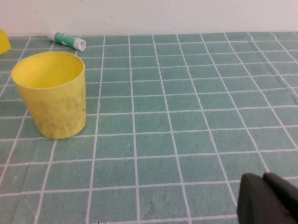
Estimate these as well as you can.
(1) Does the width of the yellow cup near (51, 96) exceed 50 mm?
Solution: yes
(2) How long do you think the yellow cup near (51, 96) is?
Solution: 105 mm
